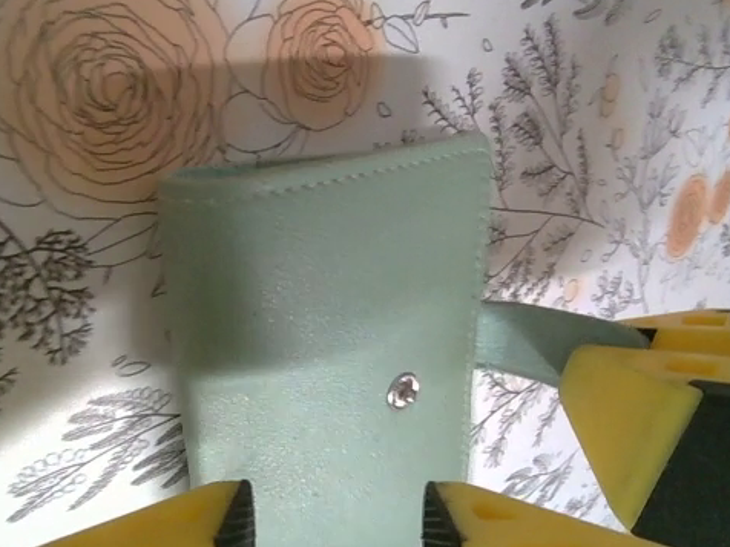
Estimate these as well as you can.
Estimate the camera's range to the spot at pixel 325,446. [meters] Round it.

~0.12 m

Which of these is closer to the viewer: the spot at pixel 693,9 or the spot at pixel 646,337?

the spot at pixel 646,337

Depth estimate for the spot at pixel 65,455, please. [meters] Round it.

~0.10 m

Taking depth into account, what's the distance between the spot at pixel 693,9 and the spot at pixel 83,180, in meters? Round it.

~0.22 m

How far is the spot at pixel 86,340 from where the picture was taken, in meters? Round it.

~0.10 m

From where this photo was taken, how far away is the spot at pixel 83,180, in meters? Round it.

~0.09 m

Tell me the distance from the viewpoint to the spot at pixel 405,405. [meters] Round it.

~0.13 m

How much is the distance from the spot at pixel 86,340 to the spot at pixel 646,337, in meters? Round it.

~0.14 m

